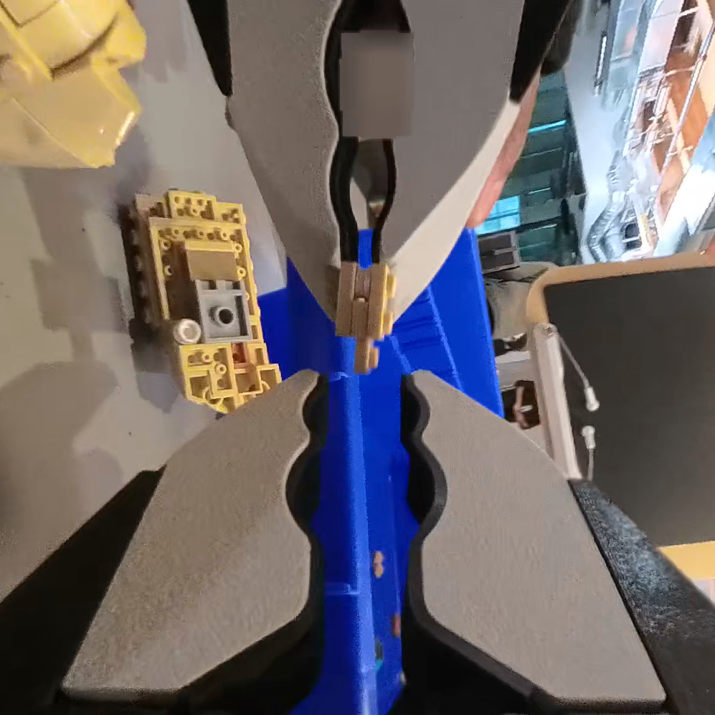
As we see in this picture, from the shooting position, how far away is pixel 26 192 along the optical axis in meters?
0.147

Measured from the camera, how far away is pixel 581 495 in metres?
0.090

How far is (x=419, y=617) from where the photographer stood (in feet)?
0.226

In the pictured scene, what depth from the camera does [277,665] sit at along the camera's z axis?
0.216 ft

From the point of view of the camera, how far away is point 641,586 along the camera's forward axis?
0.073 meters

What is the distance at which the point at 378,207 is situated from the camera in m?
0.619

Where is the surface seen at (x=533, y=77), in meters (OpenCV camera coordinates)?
(0.036, -0.055, 0.123)

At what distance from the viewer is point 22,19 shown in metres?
0.104

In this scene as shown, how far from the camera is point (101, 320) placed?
6.44 inches

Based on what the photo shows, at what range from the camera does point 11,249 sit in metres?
0.139
